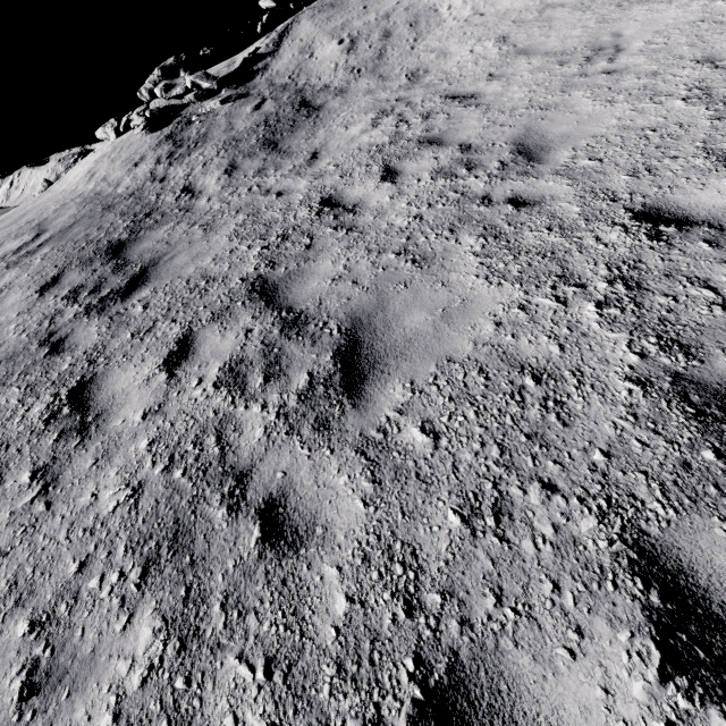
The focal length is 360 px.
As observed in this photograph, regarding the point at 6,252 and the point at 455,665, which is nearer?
the point at 455,665

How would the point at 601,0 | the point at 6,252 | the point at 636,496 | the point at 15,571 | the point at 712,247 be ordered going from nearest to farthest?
the point at 636,496 → the point at 15,571 → the point at 712,247 → the point at 6,252 → the point at 601,0

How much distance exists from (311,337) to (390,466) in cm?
158

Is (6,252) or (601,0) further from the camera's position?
(601,0)

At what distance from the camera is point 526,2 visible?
32.4 ft

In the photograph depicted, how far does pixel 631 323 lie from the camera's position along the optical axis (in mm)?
2621

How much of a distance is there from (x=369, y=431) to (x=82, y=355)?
3.73m

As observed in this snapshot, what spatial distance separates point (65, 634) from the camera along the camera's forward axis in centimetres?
206

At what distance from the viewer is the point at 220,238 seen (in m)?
5.73

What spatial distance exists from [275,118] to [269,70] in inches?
159

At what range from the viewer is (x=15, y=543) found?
2.57 meters

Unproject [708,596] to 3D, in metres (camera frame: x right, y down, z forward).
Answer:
(1.47, 0.99, 1.54)

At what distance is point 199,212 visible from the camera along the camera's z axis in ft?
22.7

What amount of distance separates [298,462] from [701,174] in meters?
4.68

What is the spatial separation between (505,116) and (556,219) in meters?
3.45

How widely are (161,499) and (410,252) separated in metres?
3.31

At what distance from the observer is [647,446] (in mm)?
2023

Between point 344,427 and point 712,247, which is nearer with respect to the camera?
point 344,427

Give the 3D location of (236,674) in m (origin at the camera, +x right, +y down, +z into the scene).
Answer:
(-0.61, 1.49, 1.74)

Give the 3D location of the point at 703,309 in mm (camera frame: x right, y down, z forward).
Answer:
(2392, -378, 2547)

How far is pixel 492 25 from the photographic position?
9516mm

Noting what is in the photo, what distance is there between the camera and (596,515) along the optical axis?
6.07 ft

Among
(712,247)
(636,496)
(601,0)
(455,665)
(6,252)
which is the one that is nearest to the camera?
(455,665)
